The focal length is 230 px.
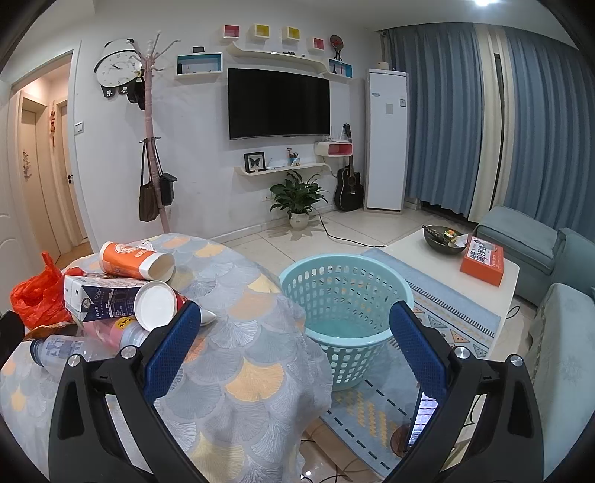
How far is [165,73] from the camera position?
45.80 inches

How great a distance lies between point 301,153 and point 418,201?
1.615 meters

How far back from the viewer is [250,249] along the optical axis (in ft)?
6.215

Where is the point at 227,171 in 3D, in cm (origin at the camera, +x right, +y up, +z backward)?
(-58.7, 58.8, -179.8)

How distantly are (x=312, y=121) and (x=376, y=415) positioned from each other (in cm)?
225.3

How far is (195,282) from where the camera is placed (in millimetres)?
312

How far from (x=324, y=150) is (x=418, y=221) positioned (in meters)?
1.314

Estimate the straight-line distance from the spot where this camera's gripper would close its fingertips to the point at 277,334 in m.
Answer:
0.124

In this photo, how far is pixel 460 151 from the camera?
190.4 centimetres

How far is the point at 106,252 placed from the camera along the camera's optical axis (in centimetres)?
25.5

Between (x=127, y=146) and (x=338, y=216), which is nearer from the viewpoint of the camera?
(x=127, y=146)

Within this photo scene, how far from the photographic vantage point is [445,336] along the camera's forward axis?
1.823 feet

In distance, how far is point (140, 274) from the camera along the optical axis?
24.7cm

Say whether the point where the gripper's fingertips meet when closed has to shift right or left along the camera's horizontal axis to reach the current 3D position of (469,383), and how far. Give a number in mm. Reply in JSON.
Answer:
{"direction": "right", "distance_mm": 54}

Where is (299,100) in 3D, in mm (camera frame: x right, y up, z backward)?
(22, 1310, -1834)

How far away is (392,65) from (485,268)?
279.1cm

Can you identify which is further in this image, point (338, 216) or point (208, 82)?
point (338, 216)

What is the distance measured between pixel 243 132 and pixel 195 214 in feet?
2.566

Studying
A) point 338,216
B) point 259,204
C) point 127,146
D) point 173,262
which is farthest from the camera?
point 338,216

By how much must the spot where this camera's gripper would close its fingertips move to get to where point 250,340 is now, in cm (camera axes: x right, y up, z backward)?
(-5.2, -6.9, -9.7)

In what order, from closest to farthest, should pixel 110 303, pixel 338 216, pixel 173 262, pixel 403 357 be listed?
pixel 110 303 → pixel 173 262 → pixel 403 357 → pixel 338 216

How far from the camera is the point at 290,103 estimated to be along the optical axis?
5.905 ft

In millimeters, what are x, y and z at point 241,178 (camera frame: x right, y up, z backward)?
(-483, 549, -1889)

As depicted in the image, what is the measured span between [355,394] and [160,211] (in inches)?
60.26

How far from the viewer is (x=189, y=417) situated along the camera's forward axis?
142 millimetres

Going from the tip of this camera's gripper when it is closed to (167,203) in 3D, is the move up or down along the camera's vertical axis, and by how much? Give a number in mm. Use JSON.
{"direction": "up", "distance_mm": 298}
